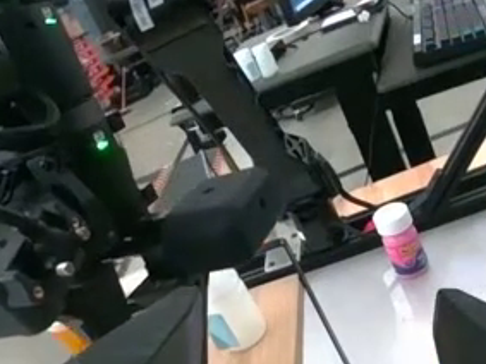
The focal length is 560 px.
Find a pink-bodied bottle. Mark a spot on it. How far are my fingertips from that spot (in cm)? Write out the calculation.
Where the fingertips would meet: pixel (321, 311), depth: about 11.0 cm
Pink-bodied bottle: pixel (392, 218), depth: about 58.3 cm
Ahead = object depth - fingertip depth = 58.3 - 11.0 = 47.3 cm
Right of the fingertips: about 11.9 cm
Down from the fingertips: about -1.5 cm
Total distance = sqrt(ahead^2 + right^2 + down^2) = sqrt(47.3^2 + 11.9^2 + (-1.5)^2) = 48.8 cm
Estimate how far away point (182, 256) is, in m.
0.245
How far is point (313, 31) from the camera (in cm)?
123.3
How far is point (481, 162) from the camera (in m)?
0.713
